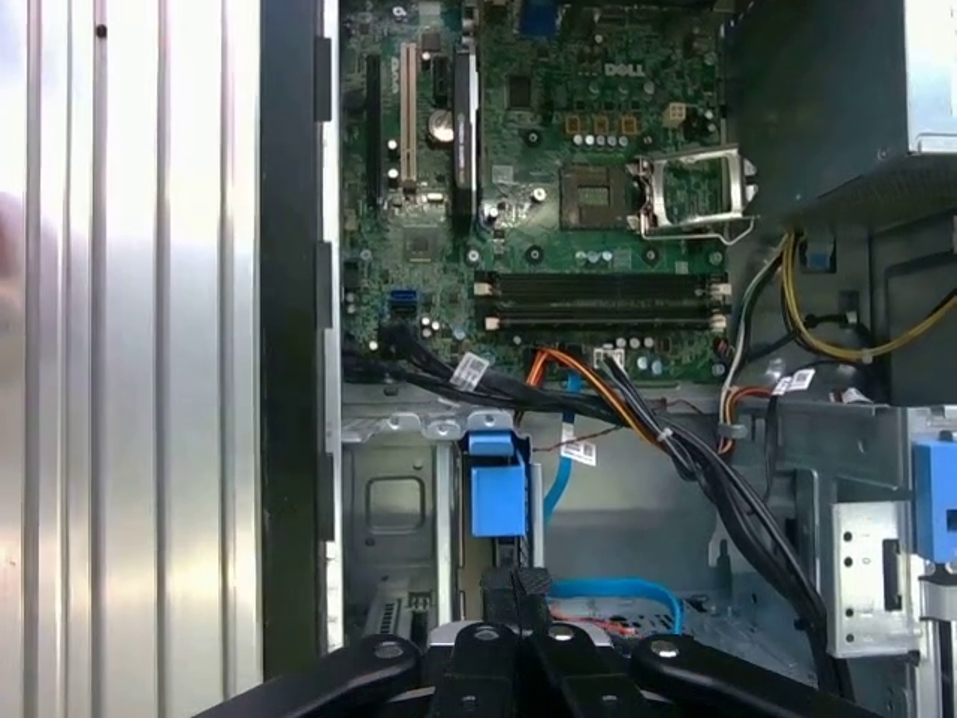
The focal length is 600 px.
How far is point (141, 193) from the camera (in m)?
0.375
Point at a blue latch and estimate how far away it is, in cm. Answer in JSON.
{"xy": [500, 485], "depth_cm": 22.8}
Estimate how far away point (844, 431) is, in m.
0.273
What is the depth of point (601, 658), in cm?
11.1
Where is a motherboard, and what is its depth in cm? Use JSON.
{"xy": [503, 120], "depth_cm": 37.5}
